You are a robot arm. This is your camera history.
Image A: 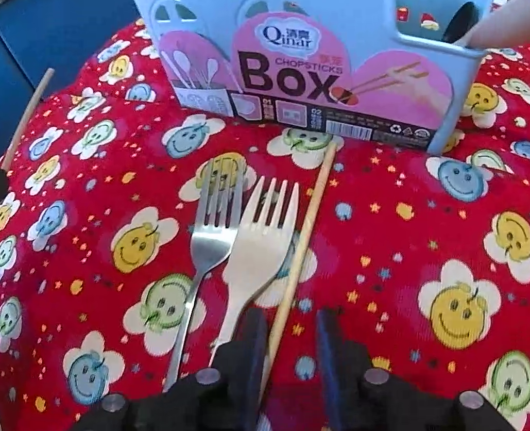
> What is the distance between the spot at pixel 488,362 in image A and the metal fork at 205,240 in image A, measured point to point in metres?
Somewhere around 0.143 m.
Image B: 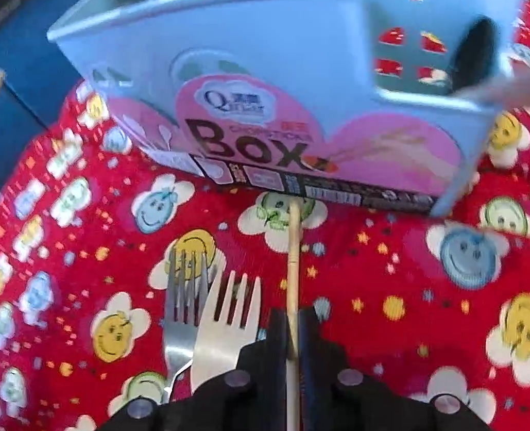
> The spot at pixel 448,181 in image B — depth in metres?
Roughly 0.108 m.
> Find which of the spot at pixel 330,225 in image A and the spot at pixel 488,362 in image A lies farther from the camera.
the spot at pixel 330,225 in image A
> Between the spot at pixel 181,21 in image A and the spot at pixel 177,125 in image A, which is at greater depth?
The spot at pixel 177,125 in image A is deeper.
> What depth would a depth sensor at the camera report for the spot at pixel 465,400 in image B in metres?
It's roughly 0.088 m from the lens.
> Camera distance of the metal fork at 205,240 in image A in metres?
That's 0.152 m.
